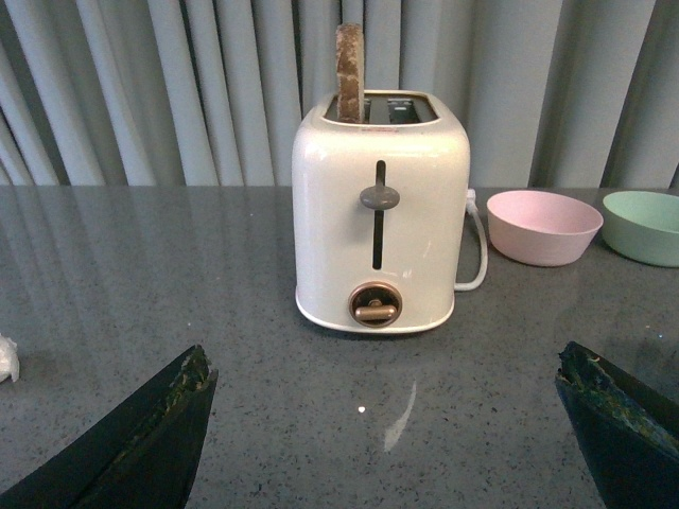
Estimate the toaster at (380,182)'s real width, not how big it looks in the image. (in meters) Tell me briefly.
The toaster at (380,182) is approximately 0.120 meters in width.

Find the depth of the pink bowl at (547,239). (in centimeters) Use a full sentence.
The estimated depth of the pink bowl at (547,239) from the camera is 41.3 centimeters.

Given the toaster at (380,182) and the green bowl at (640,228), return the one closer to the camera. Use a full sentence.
In the depth comparison of the toaster at (380,182) and the green bowl at (640,228), the closer one is the toaster.

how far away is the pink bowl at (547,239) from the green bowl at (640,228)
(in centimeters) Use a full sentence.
The distance from the green bowl at (640,228) to the pink bowl at (547,239) is 10.3 centimeters.

